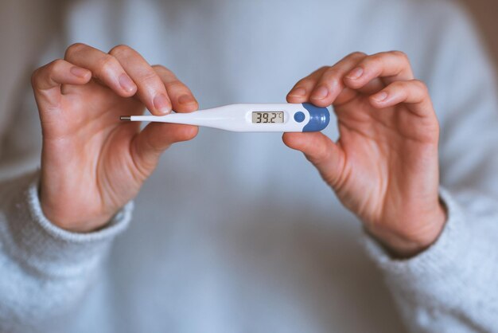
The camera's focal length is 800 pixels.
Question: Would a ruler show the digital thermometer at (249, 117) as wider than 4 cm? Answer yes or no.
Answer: No.

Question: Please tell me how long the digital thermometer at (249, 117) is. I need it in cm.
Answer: 13 cm.

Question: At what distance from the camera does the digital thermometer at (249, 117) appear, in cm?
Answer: 48 cm.

